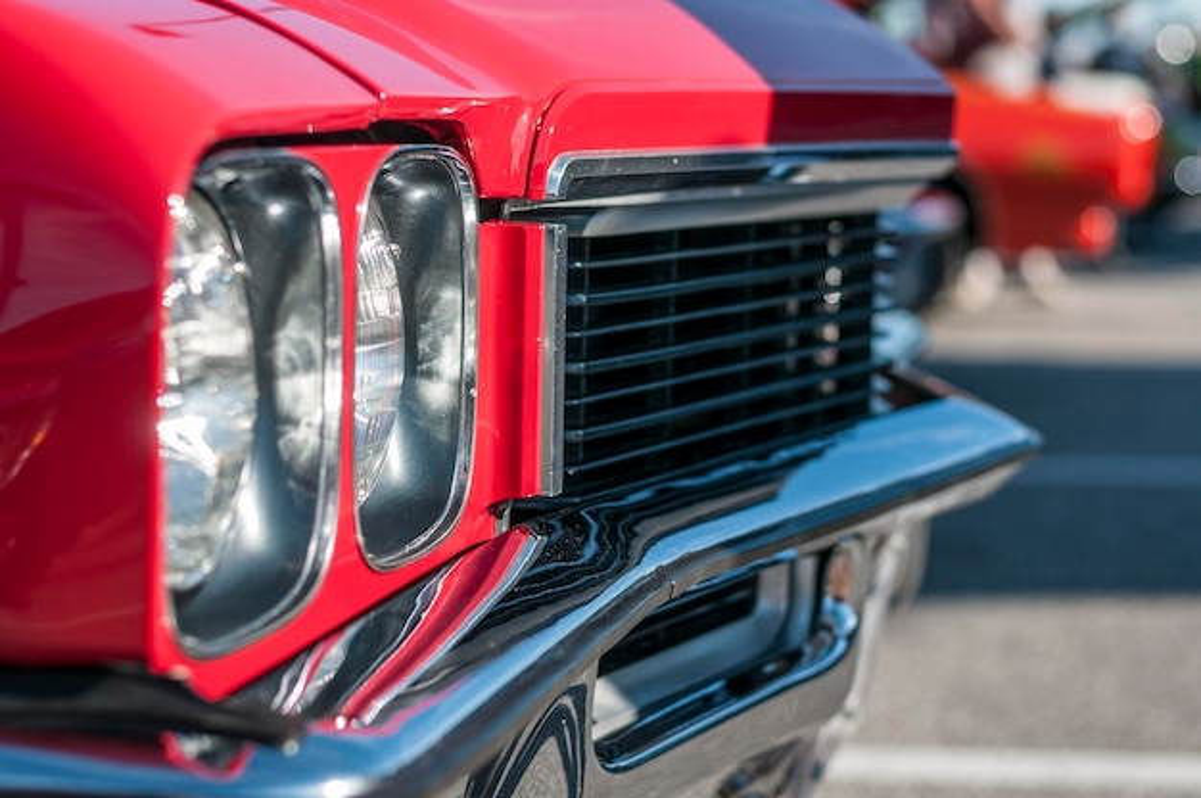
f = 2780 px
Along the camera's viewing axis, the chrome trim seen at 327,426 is 1.058 meters out.
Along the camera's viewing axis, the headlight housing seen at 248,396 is 1.049 meters out.
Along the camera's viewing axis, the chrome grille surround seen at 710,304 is 1.376 meters out.
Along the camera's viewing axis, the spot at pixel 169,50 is 1.042 meters out.
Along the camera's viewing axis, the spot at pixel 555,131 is 1.203 meters out.
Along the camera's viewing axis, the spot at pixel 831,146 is 1.436 meters out.
